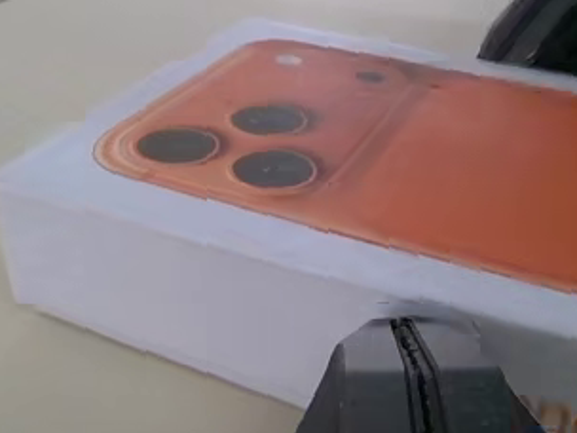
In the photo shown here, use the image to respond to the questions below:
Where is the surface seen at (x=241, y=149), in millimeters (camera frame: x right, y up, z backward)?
(-8, 12, -136)

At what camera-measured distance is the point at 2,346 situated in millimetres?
135

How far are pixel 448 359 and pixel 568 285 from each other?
2.8 cm

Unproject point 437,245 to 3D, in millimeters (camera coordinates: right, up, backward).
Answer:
(22, -4, -110)

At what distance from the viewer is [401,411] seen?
0.072 metres

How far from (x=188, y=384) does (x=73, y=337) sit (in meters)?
0.025

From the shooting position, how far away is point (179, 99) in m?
0.154

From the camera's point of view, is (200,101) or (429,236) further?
(200,101)

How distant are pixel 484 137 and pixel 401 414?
8.4cm

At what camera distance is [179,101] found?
6.04 inches

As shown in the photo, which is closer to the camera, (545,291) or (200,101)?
(545,291)

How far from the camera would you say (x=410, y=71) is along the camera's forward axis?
0.169m

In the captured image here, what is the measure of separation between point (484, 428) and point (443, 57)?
0.405 ft

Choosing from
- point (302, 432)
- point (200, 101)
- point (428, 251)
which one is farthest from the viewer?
point (200, 101)

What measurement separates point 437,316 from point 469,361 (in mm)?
17

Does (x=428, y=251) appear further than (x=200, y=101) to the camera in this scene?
No

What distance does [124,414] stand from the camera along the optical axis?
0.400ft

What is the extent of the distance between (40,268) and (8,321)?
0.050ft

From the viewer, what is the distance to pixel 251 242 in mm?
112

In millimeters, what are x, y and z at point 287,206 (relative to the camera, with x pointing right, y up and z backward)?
(0, 1, -119)

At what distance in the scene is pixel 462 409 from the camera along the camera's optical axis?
0.072 meters

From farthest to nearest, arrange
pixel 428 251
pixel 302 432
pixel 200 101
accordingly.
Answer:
pixel 200 101
pixel 428 251
pixel 302 432

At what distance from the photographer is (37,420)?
0.393 feet
